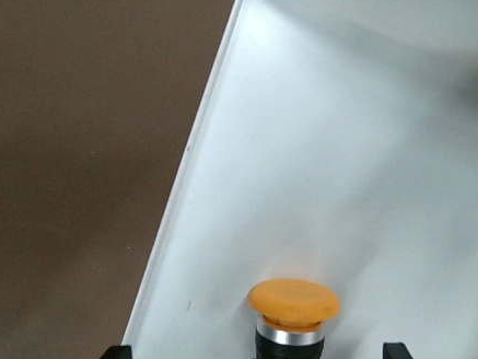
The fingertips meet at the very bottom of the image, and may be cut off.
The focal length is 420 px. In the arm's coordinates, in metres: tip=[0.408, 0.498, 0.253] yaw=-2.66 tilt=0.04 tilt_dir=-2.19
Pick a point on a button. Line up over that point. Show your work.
Button: at (290, 354)
Spot straight below the gripper: (258, 342)
Gap right in the image ≈ 0.013 m
Gap up in the image ≈ -0.003 m
Image right, in the arm's axes = (cos(yaw), sin(yaw)) = (cos(-2.66), sin(-2.66)) = (-0.886, -0.463)
Image up, in the arm's axes = (-sin(yaw), cos(yaw)) = (0.463, -0.886)
Move = gap right × image right + gap up × image up = 0.013 × (-0.886, -0.463) + (-0.003) × (0.463, -0.886) = (-0.013, -0.003) m
New position = tip + move = (0.408, 0.498) + (-0.013, -0.003) = (0.395, 0.495) m
Length of the move = √((-0.013)² + (-0.003)²) = 0.013 m
Lined up before the move (within 0.02 m)? 0.013 < 0.02, so yes
